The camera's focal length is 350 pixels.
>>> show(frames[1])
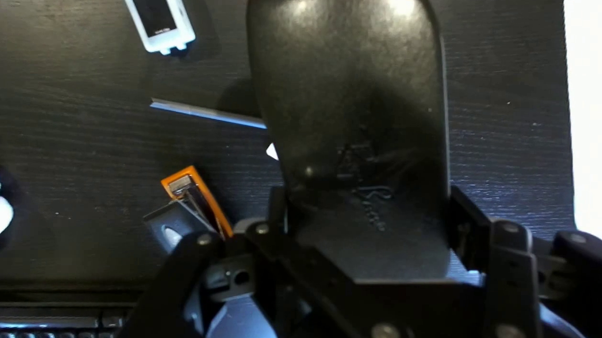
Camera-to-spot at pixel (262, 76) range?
13.5 cm

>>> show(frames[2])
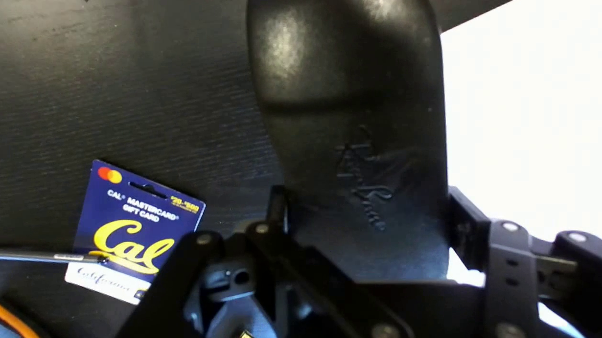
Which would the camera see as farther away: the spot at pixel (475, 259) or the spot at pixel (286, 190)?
the spot at pixel (286, 190)

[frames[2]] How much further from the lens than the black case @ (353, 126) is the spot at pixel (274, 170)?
14.8 cm

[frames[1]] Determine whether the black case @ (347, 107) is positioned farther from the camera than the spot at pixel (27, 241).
no

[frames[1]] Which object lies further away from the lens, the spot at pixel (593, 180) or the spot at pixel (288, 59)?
the spot at pixel (593, 180)

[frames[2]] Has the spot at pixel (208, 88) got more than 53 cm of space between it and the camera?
no

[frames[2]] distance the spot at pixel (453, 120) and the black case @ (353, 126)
15.5 cm

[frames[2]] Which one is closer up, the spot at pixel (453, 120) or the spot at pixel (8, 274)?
the spot at pixel (453, 120)

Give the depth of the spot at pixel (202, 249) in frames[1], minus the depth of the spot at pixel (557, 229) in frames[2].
-18.5 cm

